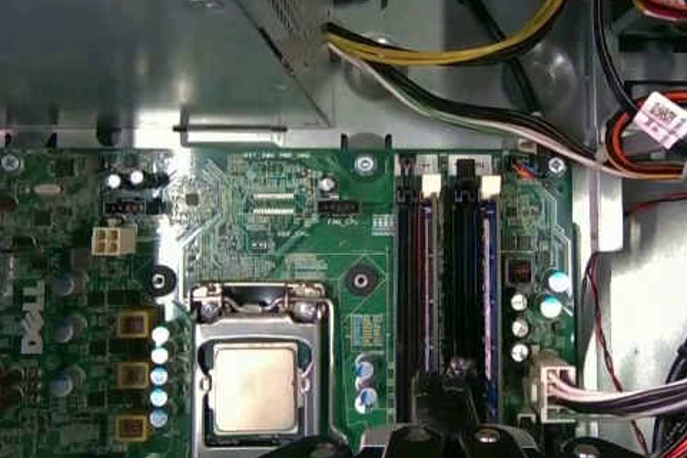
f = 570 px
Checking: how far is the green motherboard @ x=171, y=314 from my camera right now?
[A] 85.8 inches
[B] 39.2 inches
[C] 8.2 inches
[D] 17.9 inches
C
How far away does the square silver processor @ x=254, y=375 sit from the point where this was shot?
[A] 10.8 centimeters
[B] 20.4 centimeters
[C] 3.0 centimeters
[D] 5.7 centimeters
B
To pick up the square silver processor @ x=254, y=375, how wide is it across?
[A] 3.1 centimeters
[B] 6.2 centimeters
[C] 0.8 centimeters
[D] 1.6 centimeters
A
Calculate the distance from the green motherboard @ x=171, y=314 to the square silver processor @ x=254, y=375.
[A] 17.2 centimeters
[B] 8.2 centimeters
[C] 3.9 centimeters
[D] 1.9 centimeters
C
